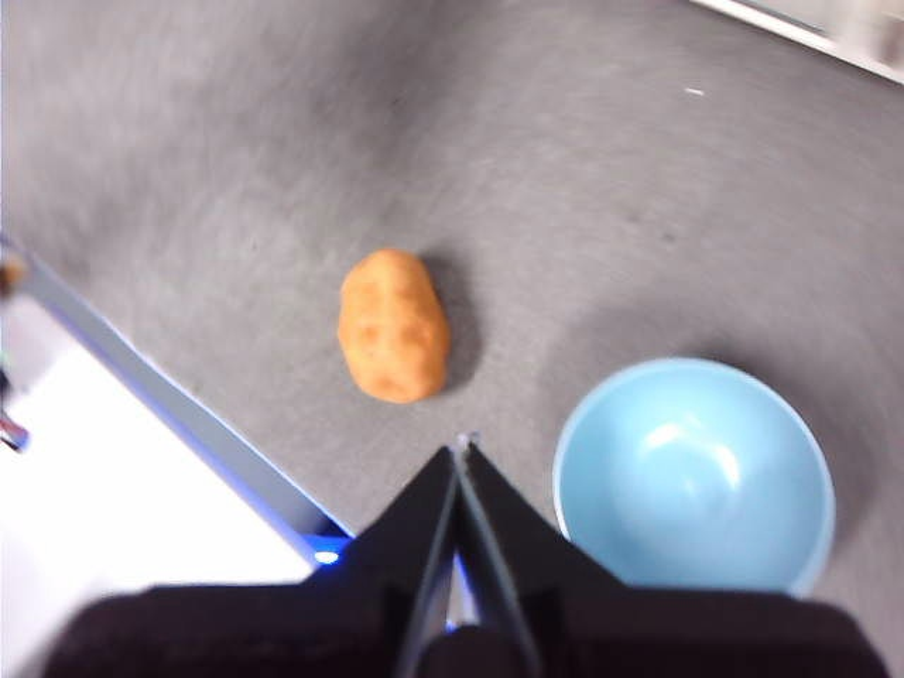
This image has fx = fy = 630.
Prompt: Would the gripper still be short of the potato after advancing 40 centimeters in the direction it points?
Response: No

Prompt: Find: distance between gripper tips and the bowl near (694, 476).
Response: The bowl lies roughly 25.0 centimeters from the fingertips.

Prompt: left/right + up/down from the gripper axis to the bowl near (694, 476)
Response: The alignment correction needed for the bowl near (694, 476) in the gripper frame is 12.5 centimeters right and 12.3 centimeters down.

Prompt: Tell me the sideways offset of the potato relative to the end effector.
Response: The lateral shift required before the jaws line up with the potato is 3.8 centimeters left.

